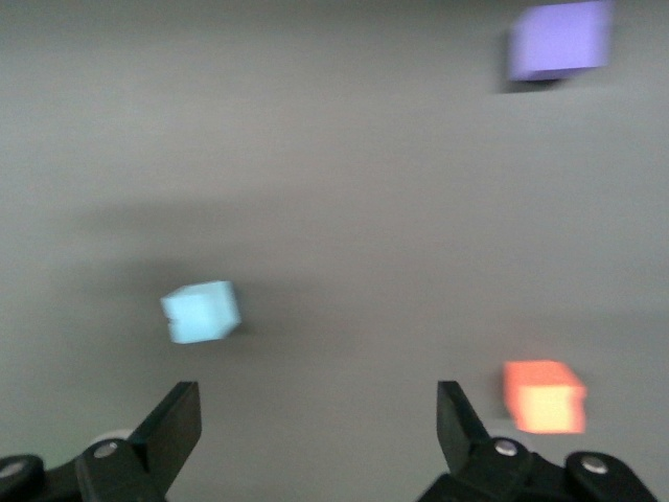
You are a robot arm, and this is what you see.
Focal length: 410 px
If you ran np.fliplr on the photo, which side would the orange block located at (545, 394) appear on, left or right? Left
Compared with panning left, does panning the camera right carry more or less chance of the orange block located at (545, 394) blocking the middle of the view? More
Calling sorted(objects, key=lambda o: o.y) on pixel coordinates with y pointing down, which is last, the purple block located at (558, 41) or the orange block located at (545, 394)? The orange block
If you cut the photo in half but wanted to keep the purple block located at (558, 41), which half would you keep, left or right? Right
